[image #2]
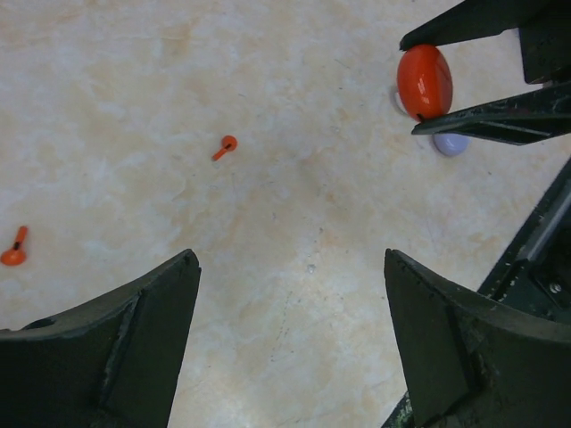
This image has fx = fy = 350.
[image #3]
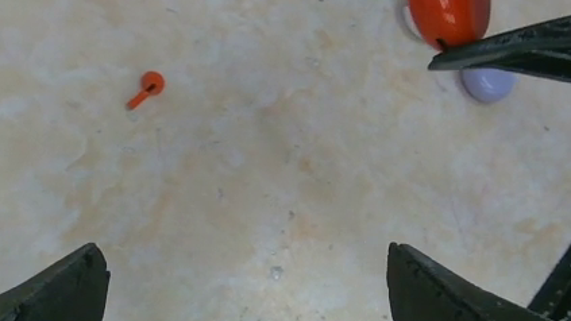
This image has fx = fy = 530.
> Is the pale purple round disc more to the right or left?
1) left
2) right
2
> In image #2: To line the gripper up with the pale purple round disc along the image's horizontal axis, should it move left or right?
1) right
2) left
1
